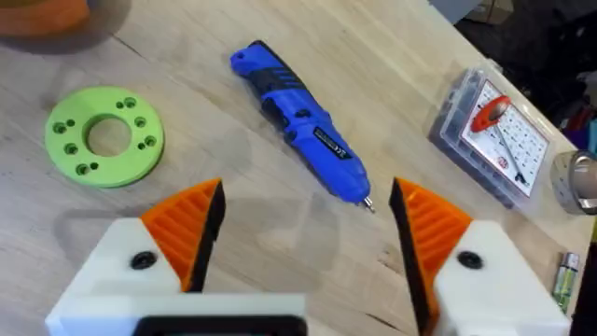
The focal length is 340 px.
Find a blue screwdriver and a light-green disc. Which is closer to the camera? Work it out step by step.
Blue screwdriver: pixel (291, 107), depth ≈ 34.9 cm
Light-green disc: pixel (100, 103), depth ≈ 29.5 cm
Depths: 29.5 < 34.9
Closer: light-green disc
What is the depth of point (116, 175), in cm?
29.4
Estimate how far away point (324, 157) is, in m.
0.35
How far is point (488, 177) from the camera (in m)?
0.46
